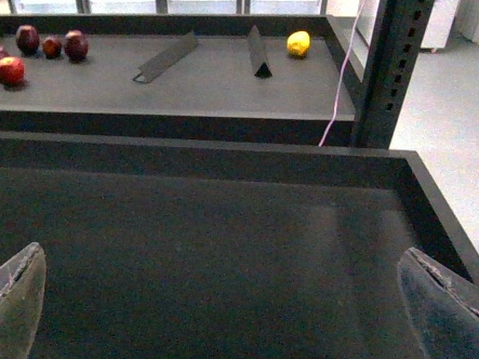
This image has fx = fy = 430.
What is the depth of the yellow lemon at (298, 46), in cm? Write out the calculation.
Physical span ~ 8.3 cm
Edge pixels: (298, 30), (298, 58)
Apparent span = 58 - 30 = 28 px
Depth = focal length * physical span / apparent span = 430 * 8.3 / 28 = 127.5 cm
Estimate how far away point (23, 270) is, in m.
0.085
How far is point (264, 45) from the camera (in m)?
1.259
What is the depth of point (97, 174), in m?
0.827
